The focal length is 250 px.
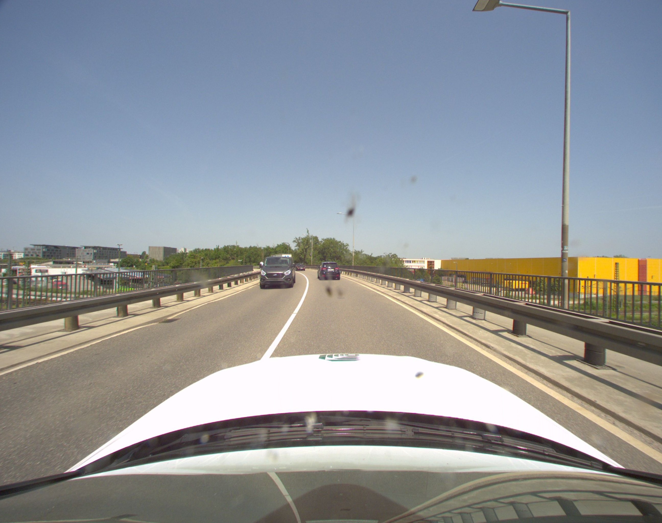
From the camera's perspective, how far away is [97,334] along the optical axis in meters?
5.33

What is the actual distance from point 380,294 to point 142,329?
853 cm

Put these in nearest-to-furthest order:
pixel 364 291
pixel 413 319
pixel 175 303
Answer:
1. pixel 413 319
2. pixel 175 303
3. pixel 364 291

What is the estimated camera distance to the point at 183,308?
27.4 feet

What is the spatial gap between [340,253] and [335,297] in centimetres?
5528

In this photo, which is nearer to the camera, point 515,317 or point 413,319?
point 515,317

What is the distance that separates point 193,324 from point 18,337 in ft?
9.86

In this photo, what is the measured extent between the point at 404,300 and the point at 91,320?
9246mm

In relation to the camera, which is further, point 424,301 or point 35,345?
point 424,301

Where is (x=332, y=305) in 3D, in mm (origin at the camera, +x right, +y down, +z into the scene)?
(-126, 1577, 8746)

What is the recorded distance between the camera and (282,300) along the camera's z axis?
10257 millimetres

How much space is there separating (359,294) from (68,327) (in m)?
9.28

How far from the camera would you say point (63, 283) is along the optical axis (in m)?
7.81

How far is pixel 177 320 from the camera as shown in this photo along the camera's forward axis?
23.2ft

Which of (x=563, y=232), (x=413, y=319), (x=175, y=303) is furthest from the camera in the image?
(x=175, y=303)

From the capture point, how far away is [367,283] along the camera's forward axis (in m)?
16.6

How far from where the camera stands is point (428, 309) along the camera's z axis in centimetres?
733

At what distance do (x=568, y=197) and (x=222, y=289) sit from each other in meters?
14.6

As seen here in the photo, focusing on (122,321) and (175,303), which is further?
(175,303)

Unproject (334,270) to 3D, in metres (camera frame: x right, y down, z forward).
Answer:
(-0.09, 0.87, 20.38)

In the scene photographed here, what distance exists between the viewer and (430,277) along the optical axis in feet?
48.5

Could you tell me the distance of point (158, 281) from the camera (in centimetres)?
1243

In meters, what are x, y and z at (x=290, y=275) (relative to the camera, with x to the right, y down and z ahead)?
(-2.92, 0.98, 15.91)
